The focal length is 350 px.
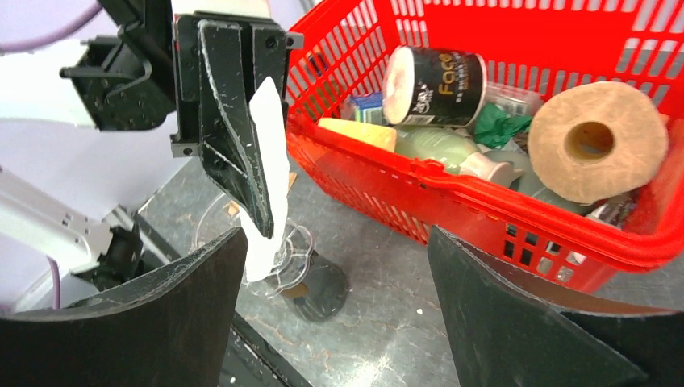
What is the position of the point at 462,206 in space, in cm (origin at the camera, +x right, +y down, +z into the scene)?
(9.9, 1.0, 28.3)

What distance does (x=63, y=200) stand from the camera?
2.385 ft

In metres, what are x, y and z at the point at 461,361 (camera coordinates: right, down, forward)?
(0.038, 0.053, 0.110)

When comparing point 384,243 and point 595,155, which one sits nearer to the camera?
point 595,155

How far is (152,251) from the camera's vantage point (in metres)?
0.671

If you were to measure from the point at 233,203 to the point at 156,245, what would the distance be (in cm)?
17.6

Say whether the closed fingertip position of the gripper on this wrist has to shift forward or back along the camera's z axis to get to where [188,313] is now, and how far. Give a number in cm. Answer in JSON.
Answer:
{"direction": "back", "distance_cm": 5.8}

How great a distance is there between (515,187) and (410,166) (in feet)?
0.732

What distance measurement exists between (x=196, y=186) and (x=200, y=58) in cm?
59.9

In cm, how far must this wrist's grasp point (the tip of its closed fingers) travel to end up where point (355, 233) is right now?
39.1

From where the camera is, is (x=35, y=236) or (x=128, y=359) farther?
(x=35, y=236)

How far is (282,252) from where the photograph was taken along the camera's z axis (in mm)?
363

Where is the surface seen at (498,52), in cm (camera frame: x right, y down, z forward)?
(21.9, -19.6, 47.8)

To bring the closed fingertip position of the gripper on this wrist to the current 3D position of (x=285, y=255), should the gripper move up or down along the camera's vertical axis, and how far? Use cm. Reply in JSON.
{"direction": "down", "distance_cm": 4.7}

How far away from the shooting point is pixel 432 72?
0.422m

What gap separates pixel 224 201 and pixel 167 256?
0.147 meters

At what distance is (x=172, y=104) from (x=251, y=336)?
35.5 cm

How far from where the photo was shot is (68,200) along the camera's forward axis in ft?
2.406

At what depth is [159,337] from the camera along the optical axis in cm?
7.7

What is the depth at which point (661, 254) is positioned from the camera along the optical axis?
0.175m

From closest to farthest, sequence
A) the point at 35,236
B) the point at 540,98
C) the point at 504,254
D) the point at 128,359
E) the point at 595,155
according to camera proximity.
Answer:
1. the point at 128,359
2. the point at 504,254
3. the point at 595,155
4. the point at 35,236
5. the point at 540,98

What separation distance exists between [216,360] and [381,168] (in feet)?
0.685

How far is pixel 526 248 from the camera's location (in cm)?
27.6

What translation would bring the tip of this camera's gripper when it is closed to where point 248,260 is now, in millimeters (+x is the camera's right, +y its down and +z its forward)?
(-57, 25, 73)

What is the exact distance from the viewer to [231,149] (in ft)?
0.732

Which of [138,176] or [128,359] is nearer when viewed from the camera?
[128,359]

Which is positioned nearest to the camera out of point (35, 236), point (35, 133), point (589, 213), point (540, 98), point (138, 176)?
point (589, 213)
